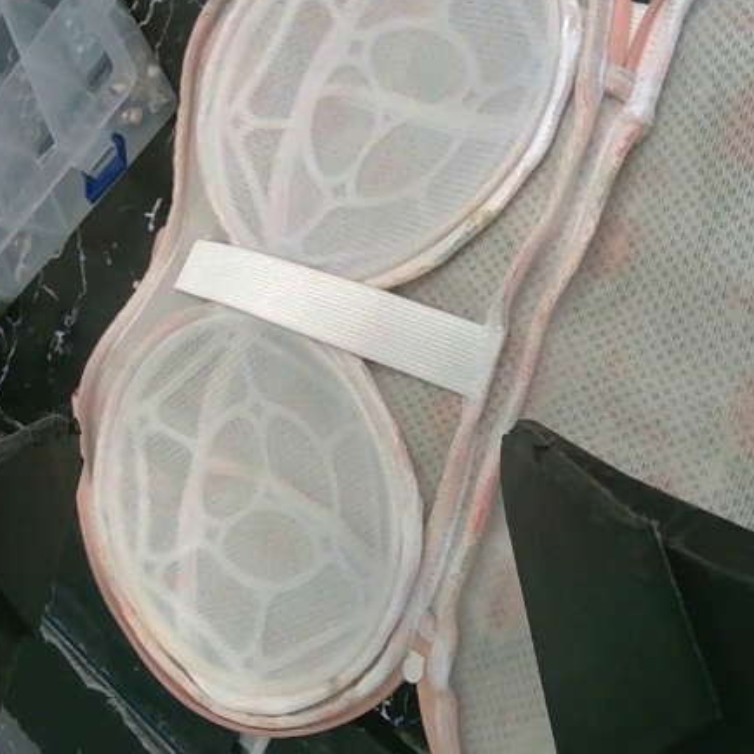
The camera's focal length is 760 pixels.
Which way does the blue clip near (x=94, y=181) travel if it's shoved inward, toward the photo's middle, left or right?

right

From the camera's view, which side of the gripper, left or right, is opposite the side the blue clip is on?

right

